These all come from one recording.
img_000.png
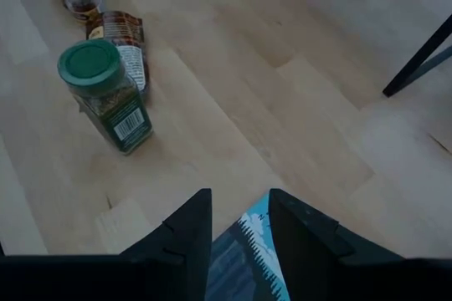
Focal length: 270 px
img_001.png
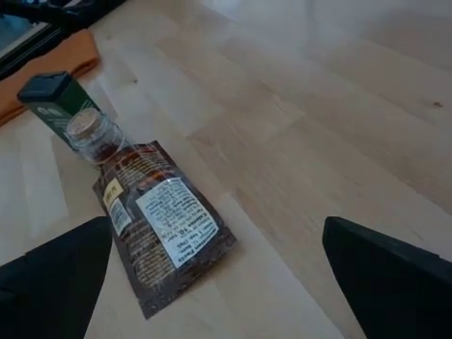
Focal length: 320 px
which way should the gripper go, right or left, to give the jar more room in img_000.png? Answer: right
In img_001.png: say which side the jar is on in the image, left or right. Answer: left
